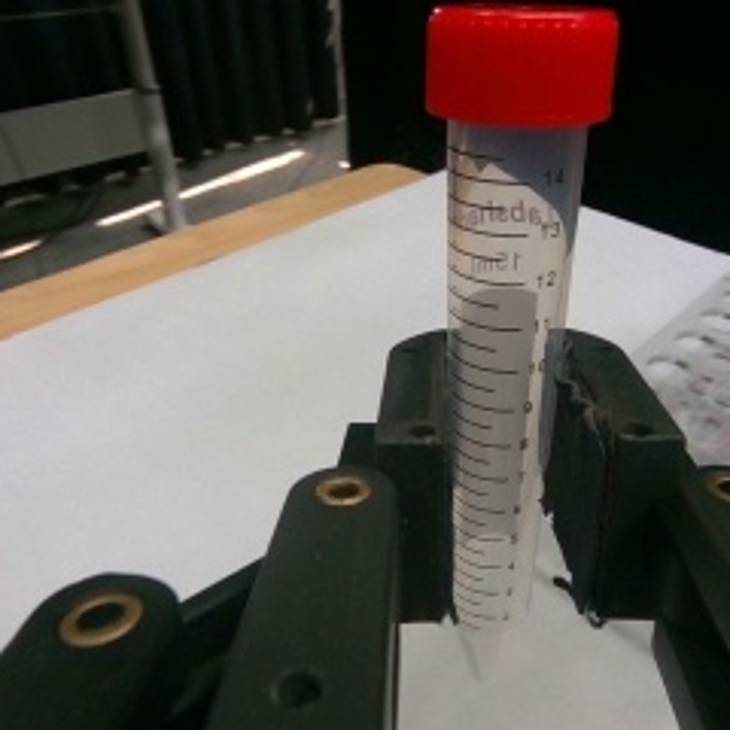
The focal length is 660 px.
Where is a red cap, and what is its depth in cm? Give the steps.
Position in the image: (521, 65)
Endpoints: (427, 66), (612, 66)
Apparent size = 612 - 427 = 185 px
Actual size ≈ 1.8 cm
Depth = focal length * actual size / apparent size = 660 * 1.8 / 185 = 6.4 cm
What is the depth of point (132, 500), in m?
0.285
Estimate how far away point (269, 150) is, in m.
2.370
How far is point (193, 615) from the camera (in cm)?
6.5
